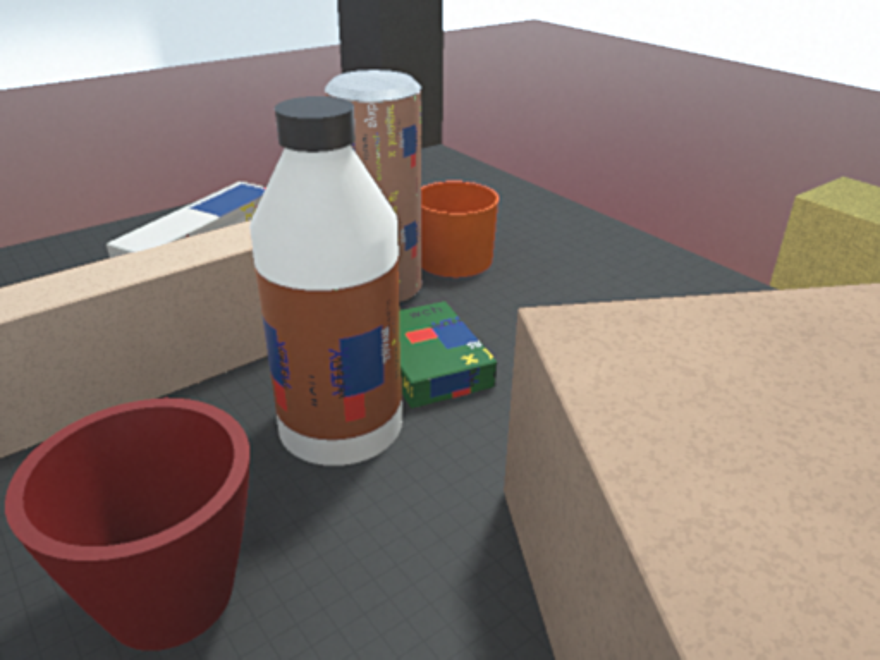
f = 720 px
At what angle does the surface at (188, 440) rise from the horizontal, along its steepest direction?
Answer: Approximately 79 deg.
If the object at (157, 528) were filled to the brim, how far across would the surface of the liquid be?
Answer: Approximately 2.6 inches.
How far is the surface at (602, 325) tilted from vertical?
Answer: Approximately 90 deg.
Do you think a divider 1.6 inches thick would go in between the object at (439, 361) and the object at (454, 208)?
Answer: Yes.
